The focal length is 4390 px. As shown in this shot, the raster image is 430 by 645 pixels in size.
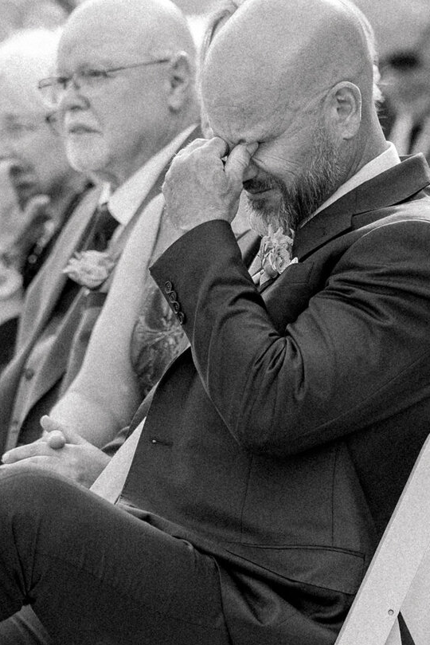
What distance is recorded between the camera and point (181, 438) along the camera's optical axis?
5477mm

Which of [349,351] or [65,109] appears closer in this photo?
[349,351]

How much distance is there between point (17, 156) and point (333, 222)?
2.44 m

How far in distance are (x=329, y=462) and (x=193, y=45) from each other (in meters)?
1.74

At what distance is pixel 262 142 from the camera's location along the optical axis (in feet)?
18.3

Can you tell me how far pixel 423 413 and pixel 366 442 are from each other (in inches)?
3.2

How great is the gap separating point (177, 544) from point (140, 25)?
1.70m

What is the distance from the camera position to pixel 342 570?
5.26 m

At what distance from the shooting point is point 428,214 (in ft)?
17.9

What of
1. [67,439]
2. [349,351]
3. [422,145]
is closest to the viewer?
[349,351]

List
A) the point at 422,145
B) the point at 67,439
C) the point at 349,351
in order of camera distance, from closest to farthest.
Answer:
the point at 349,351, the point at 67,439, the point at 422,145

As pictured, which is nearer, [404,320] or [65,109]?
[404,320]

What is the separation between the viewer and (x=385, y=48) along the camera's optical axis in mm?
10176

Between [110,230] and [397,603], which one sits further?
[110,230]

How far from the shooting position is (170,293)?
18.0 feet

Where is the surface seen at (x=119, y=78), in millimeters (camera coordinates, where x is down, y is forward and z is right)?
(-378, 6796, -149)

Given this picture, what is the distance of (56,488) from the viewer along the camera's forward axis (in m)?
5.19

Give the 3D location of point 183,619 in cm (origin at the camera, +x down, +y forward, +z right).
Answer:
(36, 527, -4)

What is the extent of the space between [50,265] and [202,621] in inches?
86.9

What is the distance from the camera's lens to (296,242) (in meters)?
5.63

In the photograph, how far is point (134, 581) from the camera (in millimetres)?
5220

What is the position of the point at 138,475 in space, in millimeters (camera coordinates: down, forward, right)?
(193, 5528, -96)

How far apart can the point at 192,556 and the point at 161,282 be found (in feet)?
1.20
